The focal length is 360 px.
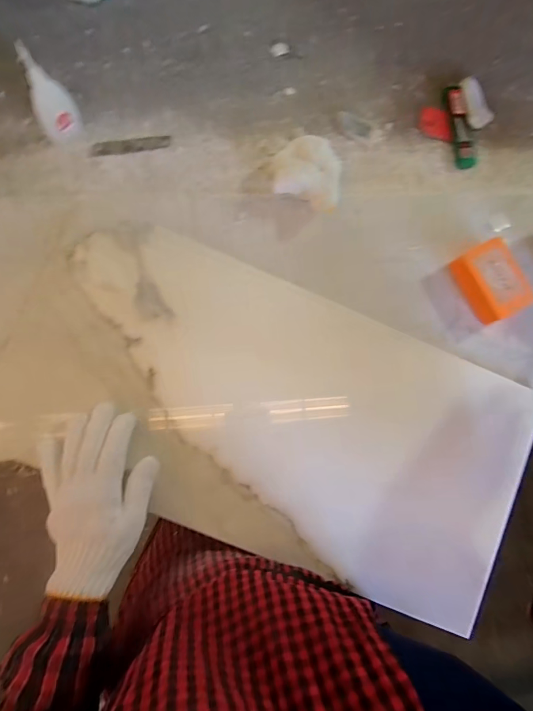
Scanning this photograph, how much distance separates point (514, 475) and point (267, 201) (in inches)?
17.74

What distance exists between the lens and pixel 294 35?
0.533 meters

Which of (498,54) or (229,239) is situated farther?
(498,54)

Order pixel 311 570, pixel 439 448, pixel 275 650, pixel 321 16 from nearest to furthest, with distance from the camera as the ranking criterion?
pixel 275 650 → pixel 311 570 → pixel 439 448 → pixel 321 16

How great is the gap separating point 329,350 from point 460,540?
0.897ft

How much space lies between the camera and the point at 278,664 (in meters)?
0.215

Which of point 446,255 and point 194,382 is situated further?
point 446,255

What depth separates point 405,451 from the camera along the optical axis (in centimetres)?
42.9

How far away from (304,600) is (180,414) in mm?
227

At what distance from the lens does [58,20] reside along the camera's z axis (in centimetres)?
50.6

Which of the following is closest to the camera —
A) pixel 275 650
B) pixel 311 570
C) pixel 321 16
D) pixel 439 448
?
pixel 275 650

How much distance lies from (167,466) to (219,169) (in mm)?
371

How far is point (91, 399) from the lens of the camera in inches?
15.19

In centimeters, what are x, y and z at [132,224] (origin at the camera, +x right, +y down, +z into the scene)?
(-15.8, -15.1, 44.0)

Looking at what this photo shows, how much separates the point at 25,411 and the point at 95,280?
16.3 centimetres

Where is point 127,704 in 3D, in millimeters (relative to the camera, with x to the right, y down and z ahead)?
(-79, 199, 185)

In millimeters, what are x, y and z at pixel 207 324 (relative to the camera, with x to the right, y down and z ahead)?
(-70, -33, 428)

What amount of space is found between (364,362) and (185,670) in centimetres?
34.7

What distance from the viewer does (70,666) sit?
0.270 meters

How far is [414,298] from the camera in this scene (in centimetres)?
46.5

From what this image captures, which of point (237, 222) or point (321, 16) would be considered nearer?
point (237, 222)

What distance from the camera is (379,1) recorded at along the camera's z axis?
1.814 ft

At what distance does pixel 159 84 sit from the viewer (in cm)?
49.9
